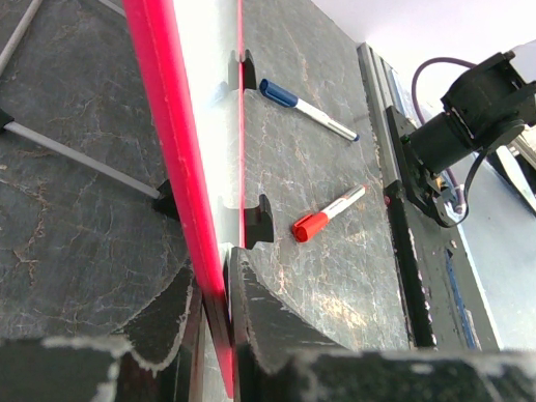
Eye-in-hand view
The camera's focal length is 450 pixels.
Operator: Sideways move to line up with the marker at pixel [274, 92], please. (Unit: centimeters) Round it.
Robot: For the marker at pixel [274, 92]: 5 cm right.
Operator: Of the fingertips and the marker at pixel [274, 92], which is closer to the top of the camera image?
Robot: The marker at pixel [274, 92] is nearer the top of the camera image than the fingertips.
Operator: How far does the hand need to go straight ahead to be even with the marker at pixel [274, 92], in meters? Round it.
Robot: Roughly 0.26 m.
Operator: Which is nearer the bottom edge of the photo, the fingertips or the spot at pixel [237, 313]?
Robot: The spot at pixel [237, 313] is closer to the bottom edge than the fingertips.
